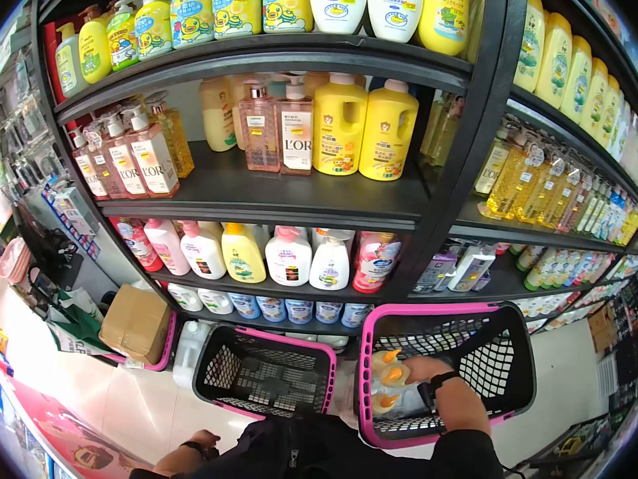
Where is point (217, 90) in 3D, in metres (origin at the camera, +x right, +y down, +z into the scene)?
(-0.237, -0.350, 0.465)

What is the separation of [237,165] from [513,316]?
0.987 m

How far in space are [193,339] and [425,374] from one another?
0.966 meters

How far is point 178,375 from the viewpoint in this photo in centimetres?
80.9

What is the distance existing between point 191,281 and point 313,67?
787 mm

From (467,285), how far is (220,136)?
863 millimetres

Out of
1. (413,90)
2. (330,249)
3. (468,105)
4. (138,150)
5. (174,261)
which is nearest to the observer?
(468,105)

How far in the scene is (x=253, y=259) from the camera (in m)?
0.654

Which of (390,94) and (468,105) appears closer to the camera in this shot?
(468,105)

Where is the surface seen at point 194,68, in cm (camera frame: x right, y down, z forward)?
(-18.0, -24.8, 25.8)

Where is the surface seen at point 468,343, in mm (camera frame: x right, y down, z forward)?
(596, 414, 779)

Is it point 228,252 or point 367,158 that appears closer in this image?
point 367,158

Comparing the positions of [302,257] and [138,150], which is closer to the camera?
[138,150]

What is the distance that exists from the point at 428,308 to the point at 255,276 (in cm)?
49.2

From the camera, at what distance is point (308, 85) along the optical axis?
0.450m

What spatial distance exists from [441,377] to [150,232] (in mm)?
833

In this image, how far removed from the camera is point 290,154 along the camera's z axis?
0.485m

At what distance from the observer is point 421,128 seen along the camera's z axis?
1.903 feet

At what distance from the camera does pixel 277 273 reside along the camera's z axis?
0.672 m

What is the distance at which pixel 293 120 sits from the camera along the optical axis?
42.3 cm

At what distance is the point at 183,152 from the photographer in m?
0.480

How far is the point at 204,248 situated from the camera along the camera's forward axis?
621 mm

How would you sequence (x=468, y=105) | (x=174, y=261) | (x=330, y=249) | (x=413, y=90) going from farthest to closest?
1. (x=174, y=261)
2. (x=330, y=249)
3. (x=413, y=90)
4. (x=468, y=105)
